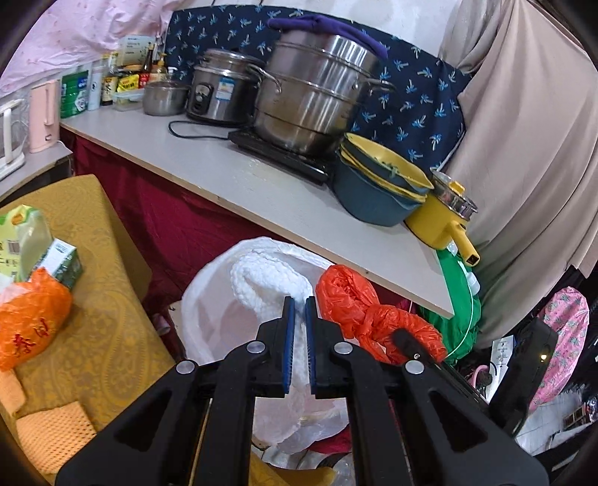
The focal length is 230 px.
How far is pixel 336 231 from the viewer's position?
42.1 cm

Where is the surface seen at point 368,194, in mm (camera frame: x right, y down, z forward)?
(136, -96, 438)

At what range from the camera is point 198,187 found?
1.218 feet

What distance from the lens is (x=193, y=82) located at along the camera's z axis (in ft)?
1.84

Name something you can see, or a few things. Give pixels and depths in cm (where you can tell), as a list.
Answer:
- white countertop (262, 187): 44.4 cm
- yellow cloth (101, 299)
- white plastic bag (209, 299): 23.3 cm
- yellow electric pot (441, 217): 49.0 cm
- white paper towel (269, 284): 14.5 cm
- small green carton (62, 262)

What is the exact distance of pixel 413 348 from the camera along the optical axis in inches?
6.72

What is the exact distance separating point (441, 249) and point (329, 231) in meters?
0.37

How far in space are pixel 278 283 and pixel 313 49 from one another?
0.48 metres

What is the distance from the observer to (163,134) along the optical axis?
501 millimetres

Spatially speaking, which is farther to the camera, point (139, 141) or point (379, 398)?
point (139, 141)

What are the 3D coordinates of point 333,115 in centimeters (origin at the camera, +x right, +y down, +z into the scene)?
(7.8, -29.7, 47.5)

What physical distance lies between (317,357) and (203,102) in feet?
2.49

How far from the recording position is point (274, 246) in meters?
0.34

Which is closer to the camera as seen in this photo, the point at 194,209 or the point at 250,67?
the point at 250,67

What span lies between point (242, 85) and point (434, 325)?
915 mm

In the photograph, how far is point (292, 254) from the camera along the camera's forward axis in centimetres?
35.0

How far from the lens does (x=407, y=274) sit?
40.3cm

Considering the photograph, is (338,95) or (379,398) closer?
(379,398)
